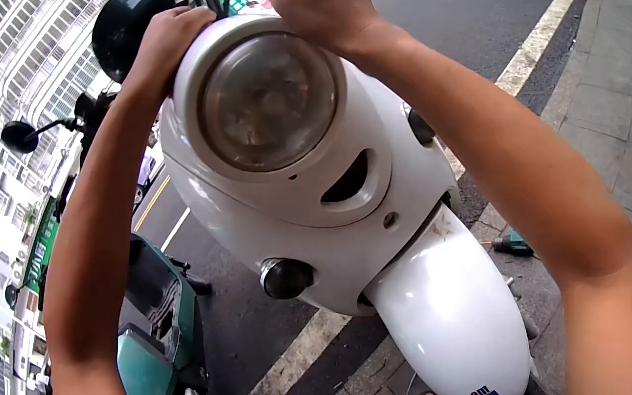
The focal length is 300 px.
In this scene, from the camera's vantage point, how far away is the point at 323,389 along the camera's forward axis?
0.900 m

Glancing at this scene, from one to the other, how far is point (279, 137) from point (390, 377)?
2.729 ft

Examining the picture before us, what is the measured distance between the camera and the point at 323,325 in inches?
42.00

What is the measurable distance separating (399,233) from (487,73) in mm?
1355

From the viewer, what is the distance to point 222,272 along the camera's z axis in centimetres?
178.0

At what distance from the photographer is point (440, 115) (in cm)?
18.8

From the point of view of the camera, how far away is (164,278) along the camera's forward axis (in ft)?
4.511

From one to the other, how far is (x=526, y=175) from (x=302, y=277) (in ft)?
0.993

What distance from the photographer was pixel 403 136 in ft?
1.135

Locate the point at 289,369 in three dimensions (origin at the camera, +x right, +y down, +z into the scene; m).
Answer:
(-0.122, 0.665, 1.039)

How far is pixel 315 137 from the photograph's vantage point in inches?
11.69

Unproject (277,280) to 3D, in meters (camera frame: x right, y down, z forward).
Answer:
(-0.052, 0.108, 0.384)

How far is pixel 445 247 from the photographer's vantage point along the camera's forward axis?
15.19 inches

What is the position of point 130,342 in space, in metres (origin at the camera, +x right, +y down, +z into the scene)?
(-0.679, 0.483, 0.830)

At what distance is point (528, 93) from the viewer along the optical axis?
1026 mm
